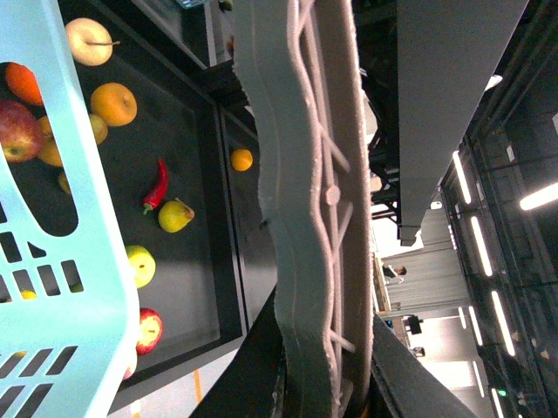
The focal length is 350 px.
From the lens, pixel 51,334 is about 240 mm away.
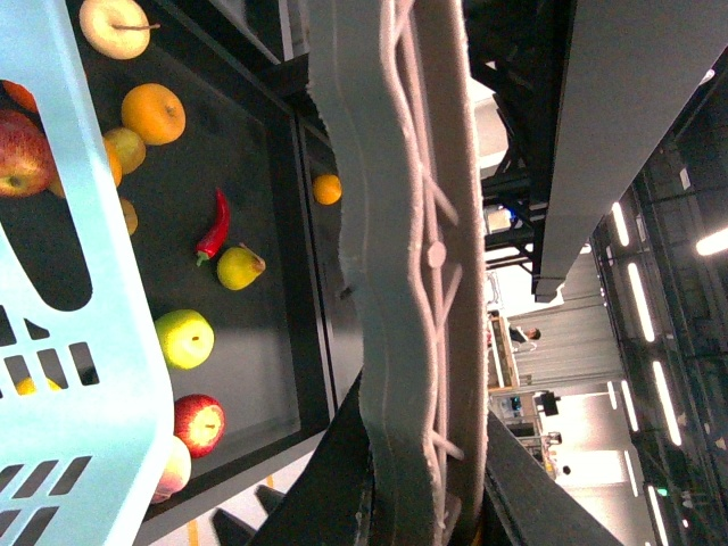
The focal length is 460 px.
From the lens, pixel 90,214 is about 202 mm away.
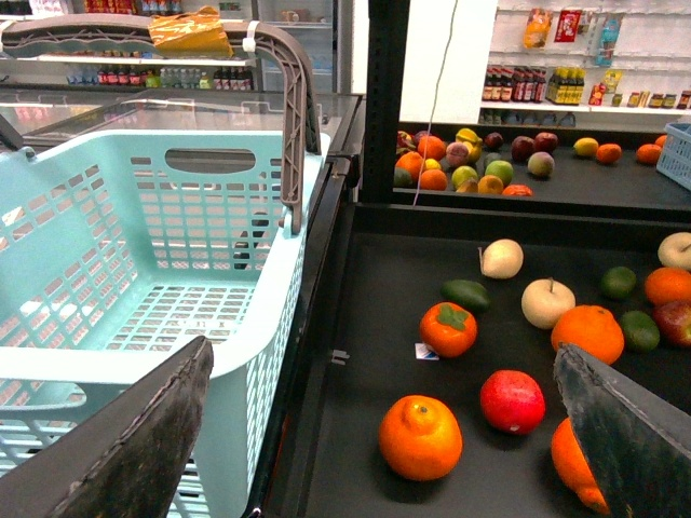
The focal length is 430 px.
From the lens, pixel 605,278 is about 832 mm away.
